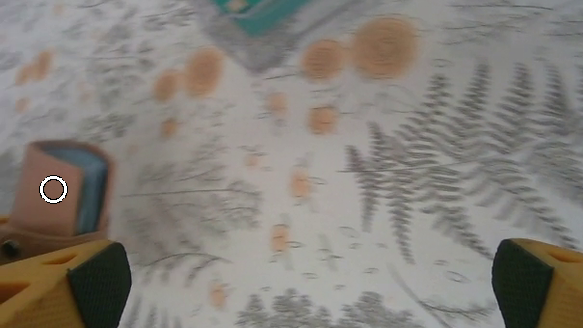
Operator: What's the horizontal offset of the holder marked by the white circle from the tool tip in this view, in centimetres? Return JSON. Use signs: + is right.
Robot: {"right_cm": -14.3}
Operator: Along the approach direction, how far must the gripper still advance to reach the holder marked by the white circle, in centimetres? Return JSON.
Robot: {"value_cm": 10.2}
